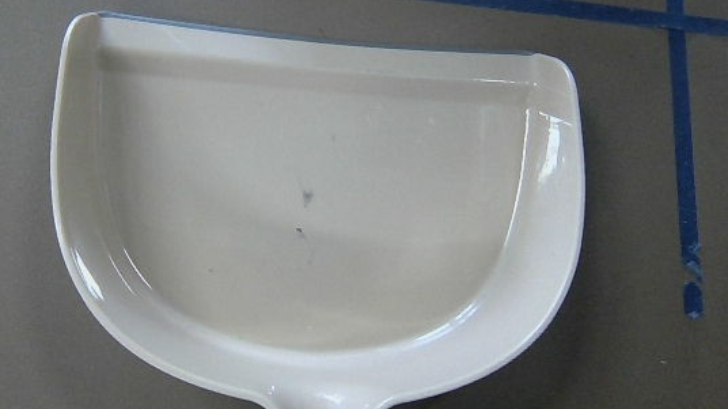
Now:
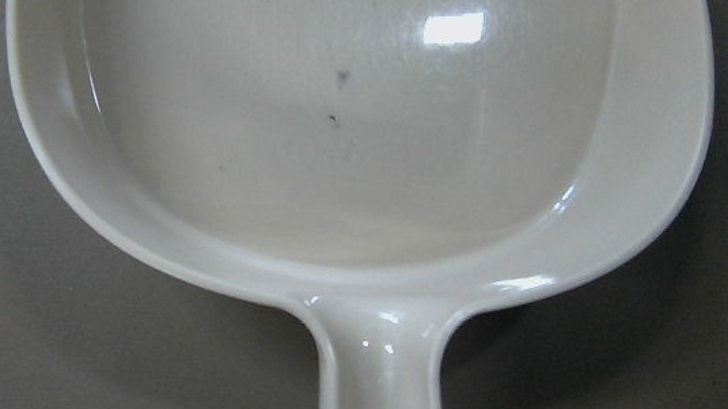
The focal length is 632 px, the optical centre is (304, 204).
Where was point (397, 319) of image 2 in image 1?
[339, 401]
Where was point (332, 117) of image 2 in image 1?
[298, 229]
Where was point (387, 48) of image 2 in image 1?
[343, 172]
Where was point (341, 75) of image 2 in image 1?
[306, 195]
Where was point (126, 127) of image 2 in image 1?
[136, 237]
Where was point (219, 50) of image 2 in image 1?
[210, 176]
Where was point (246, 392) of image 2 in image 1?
out of view
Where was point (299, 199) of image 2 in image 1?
[272, 295]
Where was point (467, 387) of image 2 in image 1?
out of view
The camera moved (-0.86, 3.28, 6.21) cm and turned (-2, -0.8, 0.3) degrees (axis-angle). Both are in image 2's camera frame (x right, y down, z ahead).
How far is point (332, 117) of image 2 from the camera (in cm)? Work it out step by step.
Match in image 1: (298, 229)
Lens distortion: small
With the camera's turn undone = (298, 229) rotated by (2, 0.8, -0.3) degrees = (307, 207)
Shift in y = 207 - 117 = 90 px
Pixels from centre = 207 - 204 = 3 px
Depth = (focal length · move down - pixels from centre · move ahead) / shift = (632 · 3.28 - 3 · 6.21) / 90 = (2072.96 - 18.63) / 90 = 2054.33 / 90 = 22.8 cm
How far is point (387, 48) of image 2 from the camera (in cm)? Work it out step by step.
Match in image 1: (343, 172)
Lens distortion: small
With the camera's turn undone = (343, 172) rotated by (2, 0.8, -0.3) degrees = (352, 150)
Shift in y = 150 - 48 = 102 px
Pixels from centre = 150 - 204 = -54 px
Depth = (focal length · move down - pixels from centre · move ahead) / shift = (632 · 3.28 - (-54) · 6.21) / 102 = (2072.96 - (-335.34)) / 102 = 2408.3 / 102 = 23.6 cm
